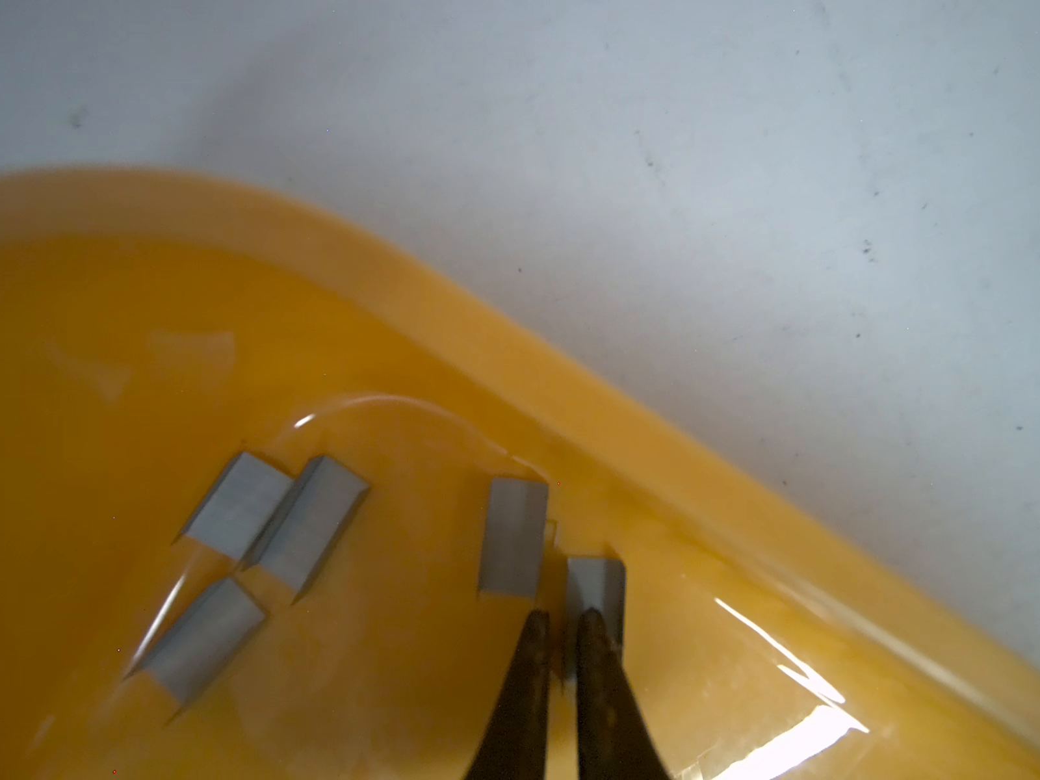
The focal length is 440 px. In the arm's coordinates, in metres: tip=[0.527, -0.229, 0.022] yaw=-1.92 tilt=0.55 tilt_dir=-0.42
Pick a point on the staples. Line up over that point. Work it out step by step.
Staples: at (513, 537)
Where the gripper would land: (559, 625)
Error right in the image ≈ -0.010 m
Error up in the image ≈ 0.019 m
Image right, in the arm's axes = (cos(yaw), sin(yaw)) = (cos(-1.92), sin(-1.92)) = (-0.342, -0.940)
Image up, in the arm's axes = (-sin(yaw), cos(yaw)) = (0.940, -0.342)
Move = error right × image right + error up × image up = -0.010 × (-0.342, -0.940) + 0.019 × (0.940, -0.342) = (0.021, 0.003) m
Target = tip + move = (0.527, -0.229) + (0.021, 0.003) = (0.548, -0.226) m
Distance to move = √(0.021² + 0.003²) = 0.021 m
Lined up already (within 0.02 m)? 0.021 ≥ 0.02, so no
